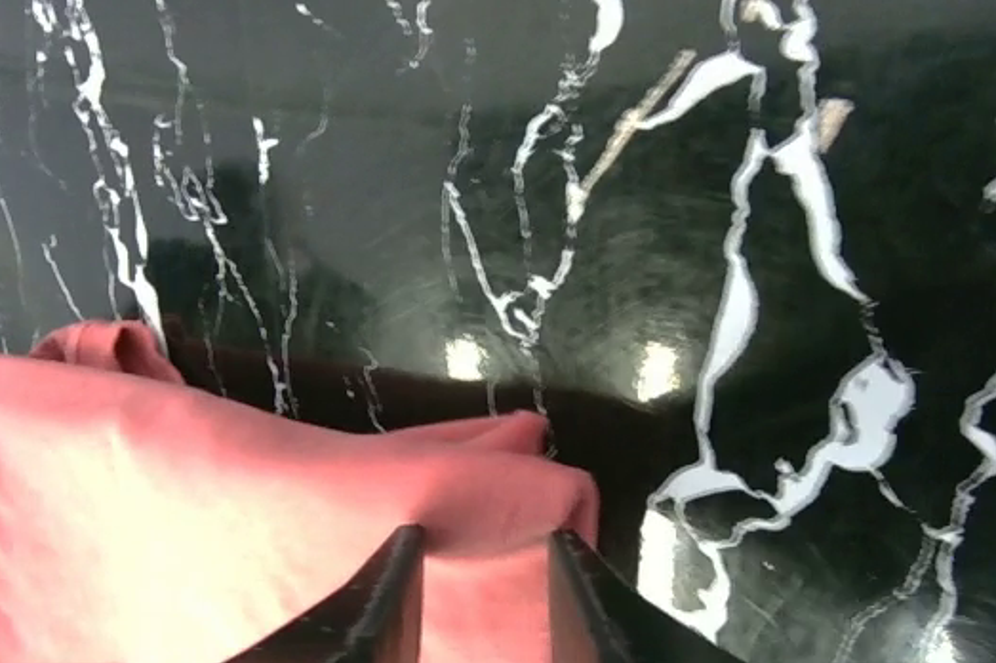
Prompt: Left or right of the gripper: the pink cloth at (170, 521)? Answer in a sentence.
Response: The answer is left.

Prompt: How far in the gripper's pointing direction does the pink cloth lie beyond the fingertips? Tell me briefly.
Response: 0.035 m or so.

